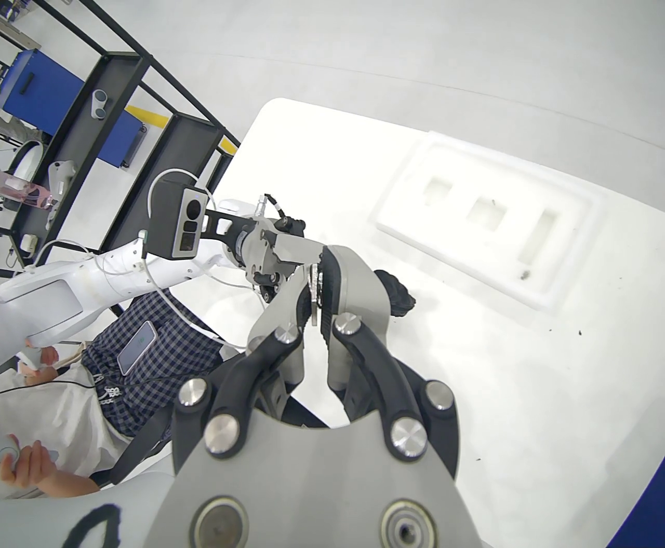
* **lens-to-pixel [250, 386] distance (centimeters):** 7.2
* **spatial distance pixel [254, 155] to pixel [520, 149] (centimeters):** 113.1
* **pixel [132, 141] range from camera (centimeters):** 177.9
* **Distance (pixel [78, 503], pixel [170, 419]) (centimeters):** 40.5
